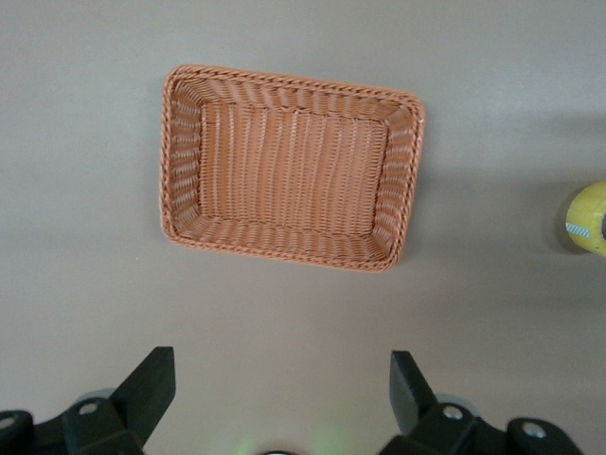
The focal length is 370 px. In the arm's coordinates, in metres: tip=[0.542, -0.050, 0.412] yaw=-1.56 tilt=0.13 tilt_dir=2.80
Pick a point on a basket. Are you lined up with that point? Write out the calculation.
Basket: at (180, 152)
Going straight down, the gripper lands at: (310, 217)
Error right in the picture ≈ -0.181 m
Error up in the picture ≈ 0.102 m
Picture right, in the arm's axes = (cos(yaw), sin(yaw)) = (cos(-1.56), sin(-1.56)) = (0.011, -1.000)
Picture up, in the arm's axes = (-sin(yaw), cos(yaw)) = (1.000, 0.011)
Move = error right × picture right + error up × picture up = -0.181 × (0.011, -1.000) + 0.102 × (1.000, 0.011) = (0.100, 0.182) m
Target = tip + move = (0.542, -0.050) + (0.100, 0.182) = (0.642, 0.132) m
Length of the move = √(0.100² + 0.182²) = 0.208 m
Lined up (within 0.02 m)? 0.208 ≥ 0.02, so no
